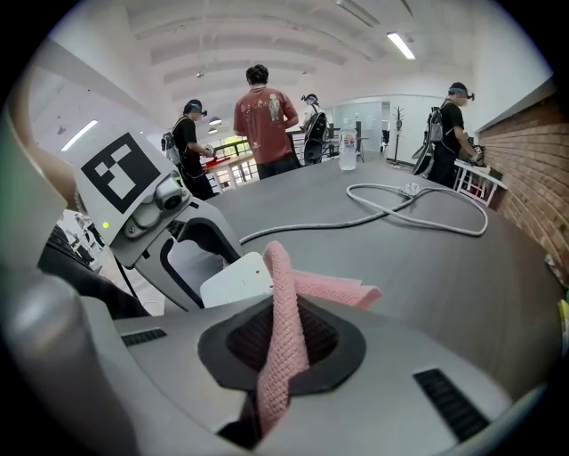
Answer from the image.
distance camera the pink cloth seen at (x=286, y=312)
Reply in plain English. Depth: 7.7 cm.
Let me know the depth of the spot at (x=193, y=261). Reply in plain English. The depth is 20.8 cm.
Who is nearer to the camera, the strip seen at (x=236, y=280) or the spot at (x=276, y=225)? Reply in plain English. The strip seen at (x=236, y=280) is closer.
So how far away from us is the spot at (x=287, y=126) in this picture? Reply in plain English. The camera is 102.0 cm from the spot at (x=287, y=126).
Depth comparison between the spot at (x=348, y=172) and the spot at (x=211, y=288): which is farther? Reply in plain English. Looks like the spot at (x=348, y=172).
Checking: how far is the spot at (x=404, y=261) from my camera right now? Reply in plain English. Looks like 14.5 cm.
Is the spot at (x=179, y=220) less than 20 cm from the camera? Yes or no? Yes
